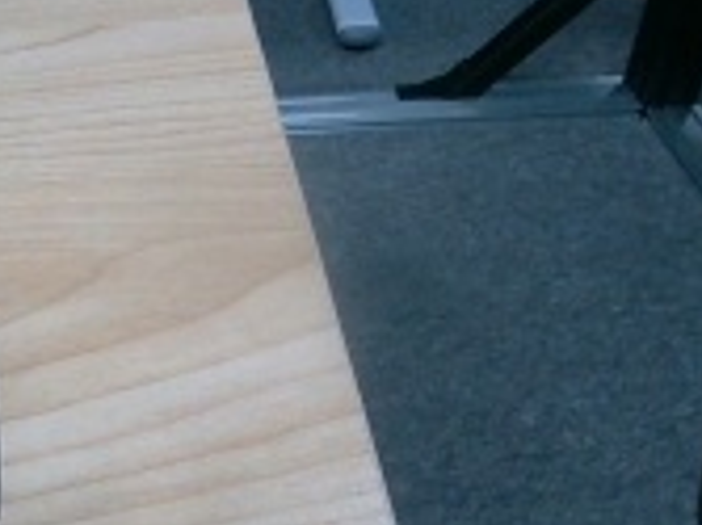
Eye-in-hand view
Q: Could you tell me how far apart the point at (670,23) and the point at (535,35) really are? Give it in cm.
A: Roughly 18 centimeters.
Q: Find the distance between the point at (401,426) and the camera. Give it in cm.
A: Roughly 92 centimeters.
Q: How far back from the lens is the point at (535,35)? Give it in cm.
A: Roughly 133 centimeters.
